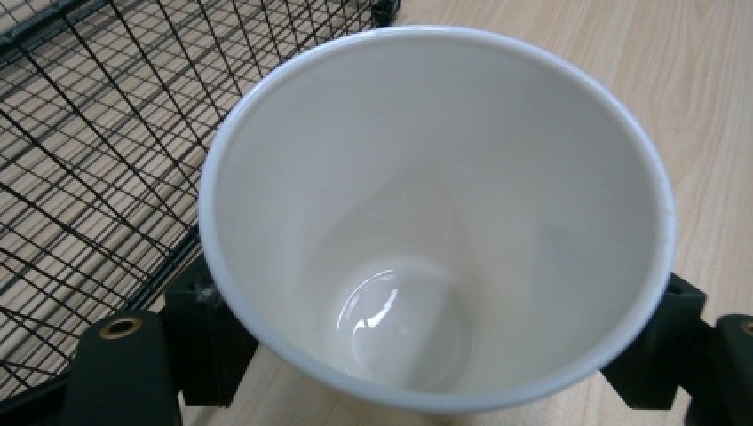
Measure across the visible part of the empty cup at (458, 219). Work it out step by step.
Real span ≈ 5.8 cm
Edges: (199, 219), (675, 219)
Apparent span = 675 - 199 = 476 px
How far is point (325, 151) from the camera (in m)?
0.08
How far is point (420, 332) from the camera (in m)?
0.11
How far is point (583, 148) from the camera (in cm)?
6.3
